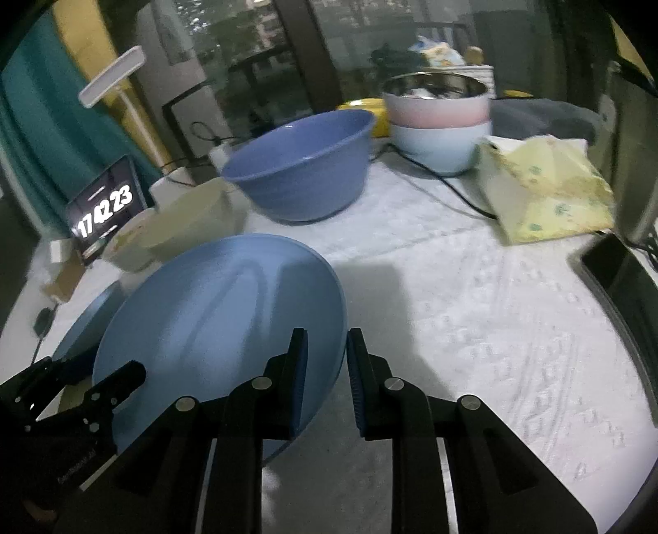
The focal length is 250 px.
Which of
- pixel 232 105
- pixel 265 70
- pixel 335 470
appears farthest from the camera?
pixel 232 105

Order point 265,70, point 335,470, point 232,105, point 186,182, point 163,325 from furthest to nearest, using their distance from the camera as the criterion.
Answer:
point 232,105 → point 265,70 → point 186,182 → point 163,325 → point 335,470

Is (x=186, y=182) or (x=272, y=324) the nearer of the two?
(x=272, y=324)

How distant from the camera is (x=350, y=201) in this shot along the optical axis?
0.244m

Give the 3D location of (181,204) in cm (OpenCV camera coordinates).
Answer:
(-18.9, -8.3, 28.5)

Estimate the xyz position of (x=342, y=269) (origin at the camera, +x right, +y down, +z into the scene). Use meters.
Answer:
(0.013, 0.001, 0.201)

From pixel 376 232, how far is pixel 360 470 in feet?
0.602

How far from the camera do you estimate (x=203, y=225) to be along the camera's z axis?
22.1 centimetres

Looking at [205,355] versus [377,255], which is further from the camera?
[377,255]

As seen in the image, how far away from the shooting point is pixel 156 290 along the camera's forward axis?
188mm

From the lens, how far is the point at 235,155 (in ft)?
0.852

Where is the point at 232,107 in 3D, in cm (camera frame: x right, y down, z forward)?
(-73.0, -124.5, 158.3)

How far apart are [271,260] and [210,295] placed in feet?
0.205

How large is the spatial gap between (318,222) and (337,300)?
134 millimetres

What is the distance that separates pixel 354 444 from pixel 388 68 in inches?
25.56

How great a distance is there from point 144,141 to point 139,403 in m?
0.499

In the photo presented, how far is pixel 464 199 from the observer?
186 mm

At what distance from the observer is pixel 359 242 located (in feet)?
0.712

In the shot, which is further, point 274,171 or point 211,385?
point 274,171

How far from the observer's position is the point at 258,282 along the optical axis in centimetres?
18.8

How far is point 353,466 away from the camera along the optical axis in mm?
101

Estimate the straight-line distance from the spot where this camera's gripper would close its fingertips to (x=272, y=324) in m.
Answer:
0.051

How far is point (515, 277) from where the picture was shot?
0.465ft

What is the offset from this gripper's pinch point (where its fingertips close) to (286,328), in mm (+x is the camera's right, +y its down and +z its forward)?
(-26, 2, 29)

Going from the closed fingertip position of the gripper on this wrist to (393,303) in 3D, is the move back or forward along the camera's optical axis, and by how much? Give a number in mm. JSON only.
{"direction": "forward", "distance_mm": 36}

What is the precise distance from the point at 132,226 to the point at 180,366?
337 mm

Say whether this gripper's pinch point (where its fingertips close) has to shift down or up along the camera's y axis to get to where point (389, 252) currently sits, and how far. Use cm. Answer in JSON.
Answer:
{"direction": "up", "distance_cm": 4.9}
